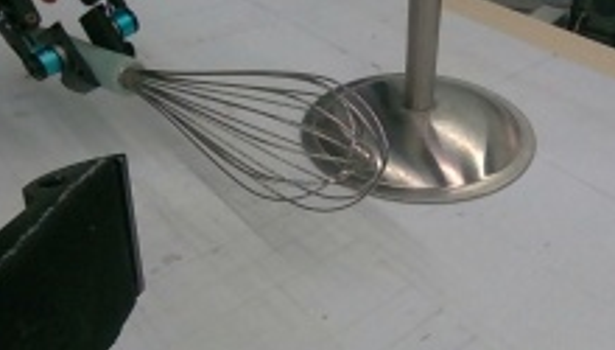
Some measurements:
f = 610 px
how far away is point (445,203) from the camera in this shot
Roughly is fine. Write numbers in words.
thirty-three centimetres
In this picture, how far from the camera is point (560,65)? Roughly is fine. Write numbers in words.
forty-five centimetres
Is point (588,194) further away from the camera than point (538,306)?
yes
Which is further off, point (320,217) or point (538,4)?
point (538,4)
